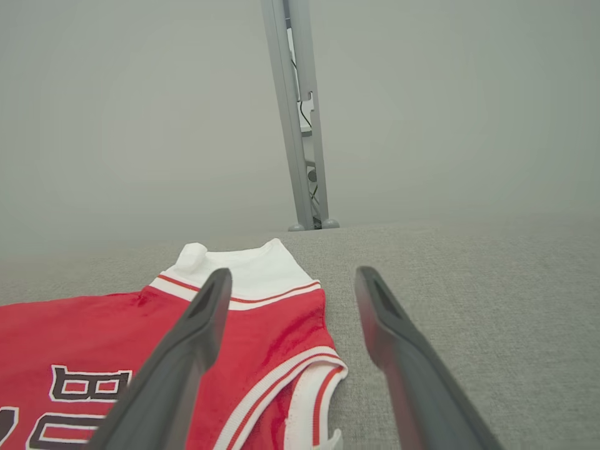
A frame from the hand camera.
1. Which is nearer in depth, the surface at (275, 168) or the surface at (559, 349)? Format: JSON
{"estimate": "surface at (559, 349)"}
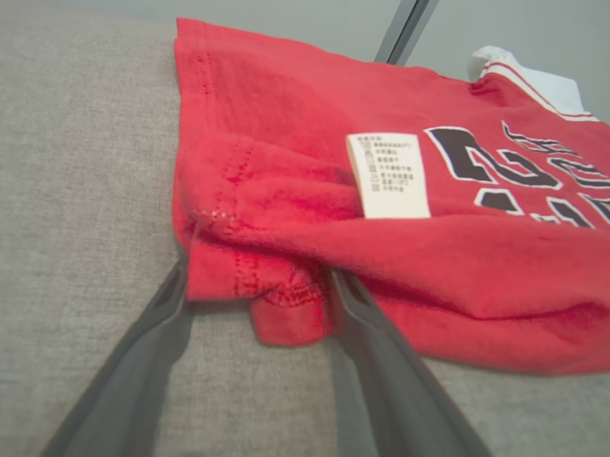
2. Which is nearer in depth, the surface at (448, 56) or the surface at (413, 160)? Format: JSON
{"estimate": "surface at (413, 160)"}
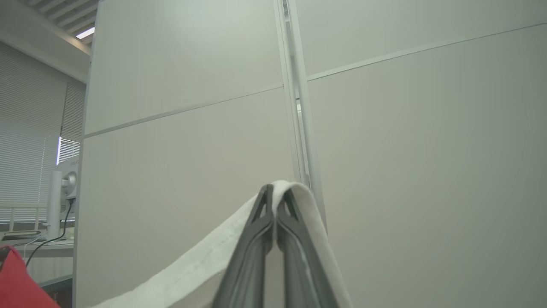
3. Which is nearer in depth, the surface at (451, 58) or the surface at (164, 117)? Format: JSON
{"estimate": "surface at (451, 58)"}
